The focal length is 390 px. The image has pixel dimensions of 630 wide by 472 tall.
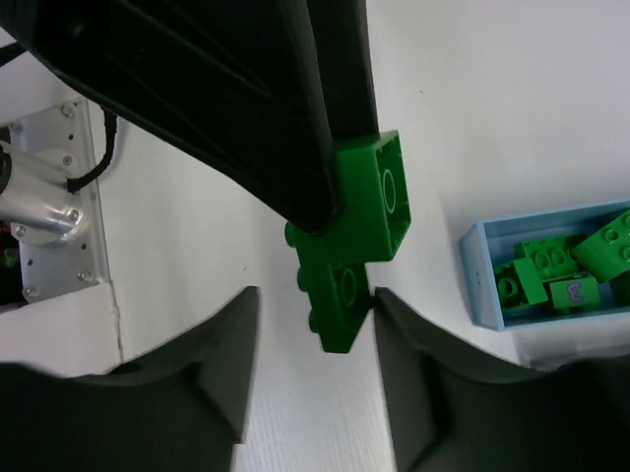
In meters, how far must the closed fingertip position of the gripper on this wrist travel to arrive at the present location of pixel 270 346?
0.205

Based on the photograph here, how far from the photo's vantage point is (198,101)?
0.304 ft

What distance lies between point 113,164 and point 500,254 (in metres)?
0.379

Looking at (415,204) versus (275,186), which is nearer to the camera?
(275,186)

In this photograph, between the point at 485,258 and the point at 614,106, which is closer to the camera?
the point at 485,258

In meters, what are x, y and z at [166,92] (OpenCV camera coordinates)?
(-0.038, -0.036, 0.093)

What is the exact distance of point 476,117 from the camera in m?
0.344

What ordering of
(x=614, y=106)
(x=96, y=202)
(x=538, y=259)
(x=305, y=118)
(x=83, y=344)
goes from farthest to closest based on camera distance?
(x=96, y=202), (x=83, y=344), (x=614, y=106), (x=538, y=259), (x=305, y=118)

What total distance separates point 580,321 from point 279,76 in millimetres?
248

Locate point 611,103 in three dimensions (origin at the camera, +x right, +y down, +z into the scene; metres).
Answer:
(0.247, -0.117, 0.327)

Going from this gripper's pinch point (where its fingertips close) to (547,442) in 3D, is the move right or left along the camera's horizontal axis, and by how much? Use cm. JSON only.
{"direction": "right", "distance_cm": 2.8}

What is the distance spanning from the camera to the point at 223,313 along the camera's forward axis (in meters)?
0.115

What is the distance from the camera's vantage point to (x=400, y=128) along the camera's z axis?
353 mm

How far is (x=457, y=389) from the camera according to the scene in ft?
0.194

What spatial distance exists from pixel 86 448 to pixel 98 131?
0.435 meters

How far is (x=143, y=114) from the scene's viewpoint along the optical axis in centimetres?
9.1

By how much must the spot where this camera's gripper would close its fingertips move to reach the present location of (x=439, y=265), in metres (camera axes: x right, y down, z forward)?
(0.102, -0.001, 0.178)

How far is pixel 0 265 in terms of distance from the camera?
1.233 feet

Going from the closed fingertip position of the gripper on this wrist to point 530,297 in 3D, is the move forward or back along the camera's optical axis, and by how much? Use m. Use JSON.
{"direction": "forward", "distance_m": 0.107}

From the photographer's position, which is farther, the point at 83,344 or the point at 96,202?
the point at 96,202

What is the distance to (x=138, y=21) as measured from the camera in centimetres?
8.4

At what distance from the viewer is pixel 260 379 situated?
0.333 metres

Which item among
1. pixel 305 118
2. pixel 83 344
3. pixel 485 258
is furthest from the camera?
pixel 83 344

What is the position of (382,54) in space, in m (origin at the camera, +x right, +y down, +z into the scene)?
(0.058, -0.178, 0.368)

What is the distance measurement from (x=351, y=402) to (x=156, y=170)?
287mm

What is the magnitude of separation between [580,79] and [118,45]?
0.379 m

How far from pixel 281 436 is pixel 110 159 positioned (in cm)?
30.3
